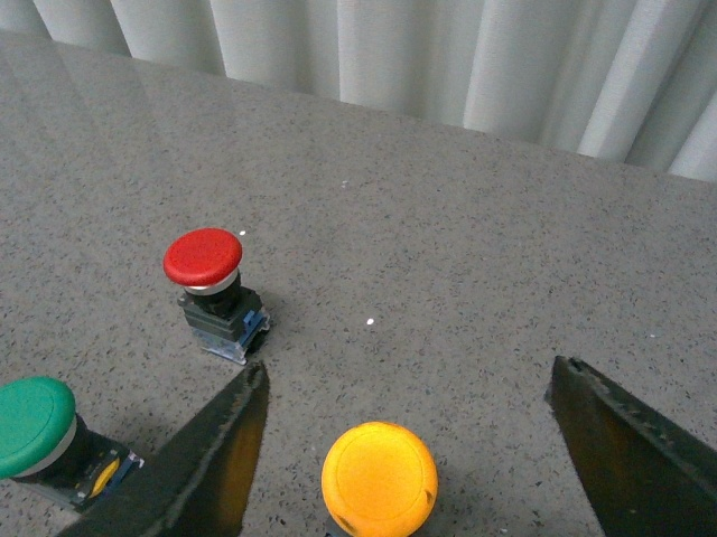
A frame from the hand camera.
camera depth of the point at (435, 377) - 25.8 cm
est. distance the point at (229, 106) to the point at (259, 247) - 23.5 cm
depth at the yellow cap at (379, 480) - 14.5 cm
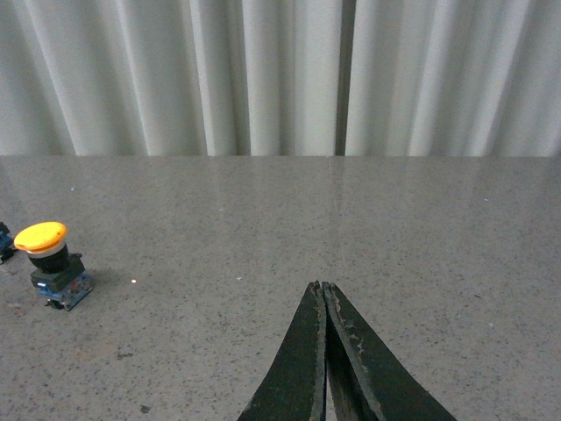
camera depth of the yellow button at (49, 263) - 30.1 cm
est. distance the yellow button at (49, 263) to the point at (35, 180) - 35.3 cm
depth at the point at (390, 224) - 44.5 cm
